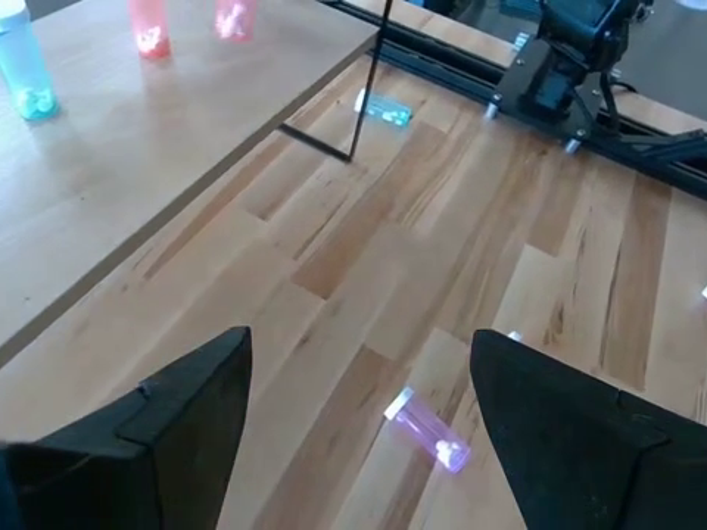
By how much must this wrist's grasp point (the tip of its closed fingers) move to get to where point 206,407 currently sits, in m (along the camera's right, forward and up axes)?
(-0.027, -0.036, -0.002)

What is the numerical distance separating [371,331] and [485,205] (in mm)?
208

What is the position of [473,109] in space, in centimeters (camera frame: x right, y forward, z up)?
(15.3, 62.1, 19.9)

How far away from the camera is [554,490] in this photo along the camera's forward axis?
0.255 feet

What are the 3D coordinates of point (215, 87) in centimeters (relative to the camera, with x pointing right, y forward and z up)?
(-9.4, 31.8, 12.0)

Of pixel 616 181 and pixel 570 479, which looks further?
pixel 616 181

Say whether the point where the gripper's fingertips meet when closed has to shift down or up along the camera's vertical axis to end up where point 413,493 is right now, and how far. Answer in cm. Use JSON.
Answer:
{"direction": "down", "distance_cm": 13.8}

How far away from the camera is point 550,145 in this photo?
0.601 m

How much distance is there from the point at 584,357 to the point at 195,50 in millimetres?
400

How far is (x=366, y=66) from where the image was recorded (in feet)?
2.101

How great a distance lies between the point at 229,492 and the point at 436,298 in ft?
0.762

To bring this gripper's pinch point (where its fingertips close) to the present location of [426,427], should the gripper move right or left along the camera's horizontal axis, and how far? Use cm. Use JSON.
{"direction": "right", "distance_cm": 4.8}

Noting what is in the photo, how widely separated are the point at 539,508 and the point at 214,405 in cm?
5.7

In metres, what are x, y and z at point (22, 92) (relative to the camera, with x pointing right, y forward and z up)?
(-0.190, 0.262, 0.100)

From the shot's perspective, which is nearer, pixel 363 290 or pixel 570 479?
pixel 570 479

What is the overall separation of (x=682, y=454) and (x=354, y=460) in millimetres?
302

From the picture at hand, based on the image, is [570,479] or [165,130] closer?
[570,479]

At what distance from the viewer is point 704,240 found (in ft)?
1.771

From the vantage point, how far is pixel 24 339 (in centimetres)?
19.9

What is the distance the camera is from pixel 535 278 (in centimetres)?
46.6

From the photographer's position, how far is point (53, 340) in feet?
1.132

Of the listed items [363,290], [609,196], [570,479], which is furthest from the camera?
[609,196]

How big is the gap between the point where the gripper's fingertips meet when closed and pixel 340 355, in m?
0.277

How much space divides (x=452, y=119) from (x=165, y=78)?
38.3 centimetres

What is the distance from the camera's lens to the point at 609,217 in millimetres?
537

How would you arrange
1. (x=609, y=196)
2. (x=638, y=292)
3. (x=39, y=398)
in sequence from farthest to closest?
(x=609, y=196) > (x=638, y=292) > (x=39, y=398)

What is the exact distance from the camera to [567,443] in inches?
2.92
